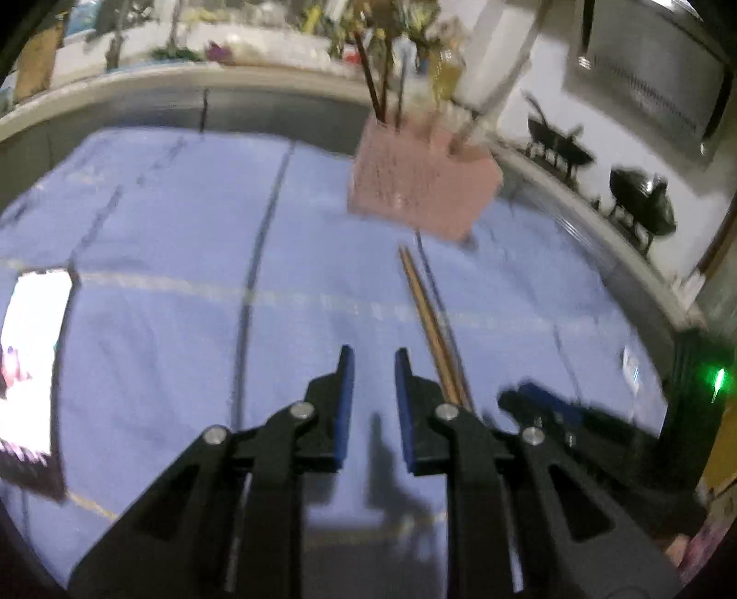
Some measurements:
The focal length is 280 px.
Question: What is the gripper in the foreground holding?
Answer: Nothing, its jaws are empty

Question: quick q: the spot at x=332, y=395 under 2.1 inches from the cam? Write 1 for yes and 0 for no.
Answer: 0

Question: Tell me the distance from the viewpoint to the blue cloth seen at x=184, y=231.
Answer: 7.8 inches

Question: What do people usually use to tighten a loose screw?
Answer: A screwdriver

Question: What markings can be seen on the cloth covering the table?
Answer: The cloth has dark and pale lines running across it.

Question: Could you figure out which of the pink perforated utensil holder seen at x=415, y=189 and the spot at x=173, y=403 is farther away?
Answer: the pink perforated utensil holder seen at x=415, y=189

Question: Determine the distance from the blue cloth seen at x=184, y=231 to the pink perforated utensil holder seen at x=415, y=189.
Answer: 9.3 inches

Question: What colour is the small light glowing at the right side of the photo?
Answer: Green

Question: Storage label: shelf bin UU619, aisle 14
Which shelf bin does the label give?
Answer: The label gives shelf bin UU619.

